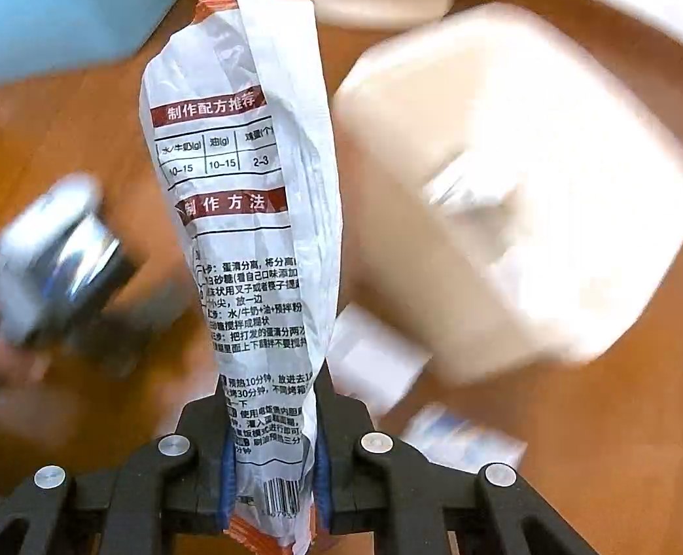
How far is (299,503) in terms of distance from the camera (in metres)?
0.090

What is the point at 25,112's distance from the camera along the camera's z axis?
0.567 m

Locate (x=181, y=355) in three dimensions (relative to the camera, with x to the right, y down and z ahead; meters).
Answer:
(-0.165, 0.084, 0.403)

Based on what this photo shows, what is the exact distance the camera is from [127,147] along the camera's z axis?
20.11 inches

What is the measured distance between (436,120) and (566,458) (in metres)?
0.363

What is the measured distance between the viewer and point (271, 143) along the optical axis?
75 millimetres

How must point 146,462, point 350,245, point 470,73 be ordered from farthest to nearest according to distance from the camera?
point 350,245
point 470,73
point 146,462

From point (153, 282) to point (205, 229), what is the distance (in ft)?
1.326

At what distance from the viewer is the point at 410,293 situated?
354 mm

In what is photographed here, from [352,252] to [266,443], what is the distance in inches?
14.43

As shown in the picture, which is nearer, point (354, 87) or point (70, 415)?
point (354, 87)

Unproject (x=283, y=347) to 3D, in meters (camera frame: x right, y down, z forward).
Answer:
(-0.011, 0.014, 0.081)

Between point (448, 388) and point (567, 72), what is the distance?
1.028ft

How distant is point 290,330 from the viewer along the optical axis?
0.081m

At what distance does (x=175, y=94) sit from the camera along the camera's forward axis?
72mm

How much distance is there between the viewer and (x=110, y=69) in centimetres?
59.1

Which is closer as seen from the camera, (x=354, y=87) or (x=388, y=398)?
(x=354, y=87)

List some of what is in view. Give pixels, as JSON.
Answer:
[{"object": "beige bin", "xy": [512, 216]}]
